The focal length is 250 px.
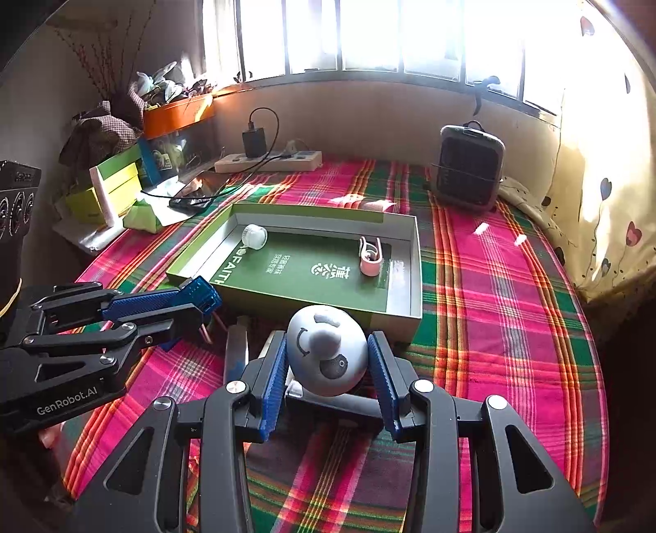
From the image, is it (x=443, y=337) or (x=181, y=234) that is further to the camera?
(x=181, y=234)

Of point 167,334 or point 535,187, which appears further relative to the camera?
point 535,187

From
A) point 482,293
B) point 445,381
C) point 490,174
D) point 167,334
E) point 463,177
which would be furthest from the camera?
point 463,177

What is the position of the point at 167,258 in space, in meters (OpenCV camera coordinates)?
(-0.220, -0.023, 0.300)

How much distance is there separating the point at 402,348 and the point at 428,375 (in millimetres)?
31

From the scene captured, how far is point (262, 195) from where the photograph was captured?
1.340ft

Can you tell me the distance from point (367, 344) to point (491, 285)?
0.682ft

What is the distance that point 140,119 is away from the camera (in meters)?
0.410

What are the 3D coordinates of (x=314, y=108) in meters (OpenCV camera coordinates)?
(-0.029, -0.402, 0.516)

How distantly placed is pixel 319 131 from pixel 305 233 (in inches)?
15.12

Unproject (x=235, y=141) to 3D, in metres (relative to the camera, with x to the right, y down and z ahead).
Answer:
(-0.267, -0.395, 0.637)

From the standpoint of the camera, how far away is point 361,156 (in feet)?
1.835

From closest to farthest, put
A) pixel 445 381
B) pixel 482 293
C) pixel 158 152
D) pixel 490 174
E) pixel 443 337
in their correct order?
pixel 445 381 < pixel 443 337 < pixel 482 293 < pixel 490 174 < pixel 158 152

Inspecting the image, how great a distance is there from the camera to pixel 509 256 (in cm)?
27.4

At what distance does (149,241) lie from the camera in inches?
13.22

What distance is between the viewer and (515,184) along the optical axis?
0.415 meters

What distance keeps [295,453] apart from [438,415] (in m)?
0.120

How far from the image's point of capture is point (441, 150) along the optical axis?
330 millimetres

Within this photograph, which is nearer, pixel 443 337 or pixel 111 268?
pixel 443 337

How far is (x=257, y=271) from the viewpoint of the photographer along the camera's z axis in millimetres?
267

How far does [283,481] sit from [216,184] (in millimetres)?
496

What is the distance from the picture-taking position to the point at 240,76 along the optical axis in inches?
20.14

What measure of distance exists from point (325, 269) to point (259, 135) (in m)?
0.416
